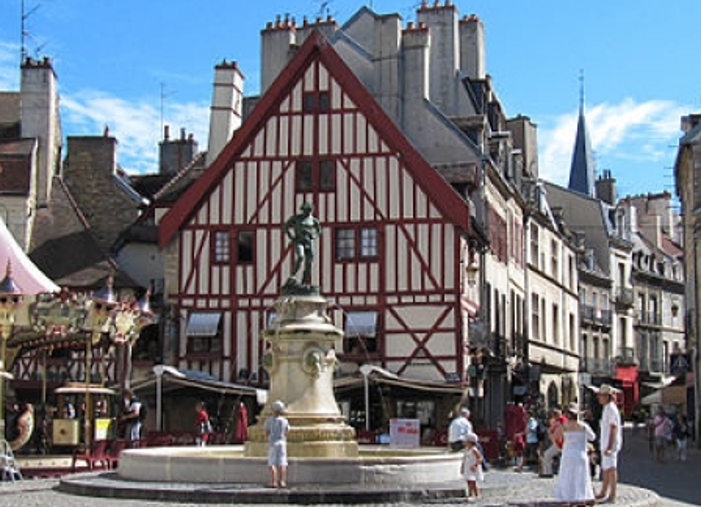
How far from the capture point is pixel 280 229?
31863mm

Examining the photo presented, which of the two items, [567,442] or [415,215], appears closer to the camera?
[567,442]

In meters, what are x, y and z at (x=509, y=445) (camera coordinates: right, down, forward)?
(3.27, 3.94, 24.35)

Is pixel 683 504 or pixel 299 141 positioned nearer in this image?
pixel 683 504

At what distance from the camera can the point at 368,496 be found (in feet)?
45.3

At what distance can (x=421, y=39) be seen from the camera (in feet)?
116

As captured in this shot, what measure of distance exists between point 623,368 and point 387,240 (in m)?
31.3

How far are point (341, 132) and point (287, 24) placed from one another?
6.57 m

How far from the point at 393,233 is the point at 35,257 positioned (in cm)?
1148

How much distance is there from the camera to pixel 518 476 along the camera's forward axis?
1916 cm

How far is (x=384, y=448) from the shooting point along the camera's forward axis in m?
21.7

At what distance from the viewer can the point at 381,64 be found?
3598cm

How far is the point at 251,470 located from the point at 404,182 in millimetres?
16732

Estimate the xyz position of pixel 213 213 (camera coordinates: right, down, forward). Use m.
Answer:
(-3.69, -1.08, 32.29)

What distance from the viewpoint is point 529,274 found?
141ft

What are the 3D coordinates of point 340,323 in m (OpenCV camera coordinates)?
(-0.26, 1.79, 30.57)

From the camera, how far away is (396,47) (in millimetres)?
35711

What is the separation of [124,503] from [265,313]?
17.4 metres

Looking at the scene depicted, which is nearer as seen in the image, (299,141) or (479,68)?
(299,141)

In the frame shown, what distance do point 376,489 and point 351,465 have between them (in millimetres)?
577

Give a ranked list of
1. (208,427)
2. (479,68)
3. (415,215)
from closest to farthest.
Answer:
1. (208,427)
2. (415,215)
3. (479,68)

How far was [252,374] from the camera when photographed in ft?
102

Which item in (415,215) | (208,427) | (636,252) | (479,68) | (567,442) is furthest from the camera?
(636,252)
